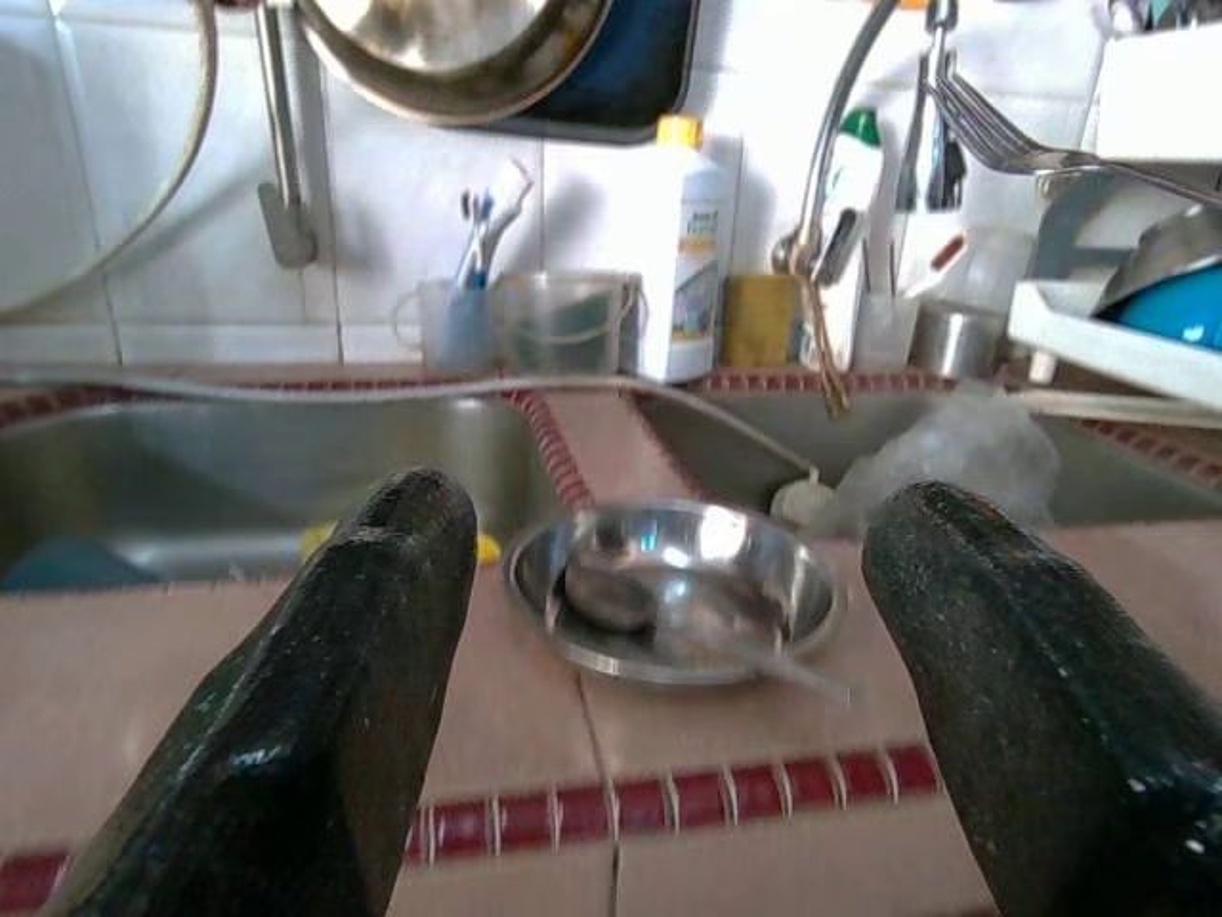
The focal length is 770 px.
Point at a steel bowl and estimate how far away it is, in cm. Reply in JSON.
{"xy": [440, 62], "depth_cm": 58.0}
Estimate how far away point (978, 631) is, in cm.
7.6
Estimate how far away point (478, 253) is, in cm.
63.7
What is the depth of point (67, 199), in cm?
61.8
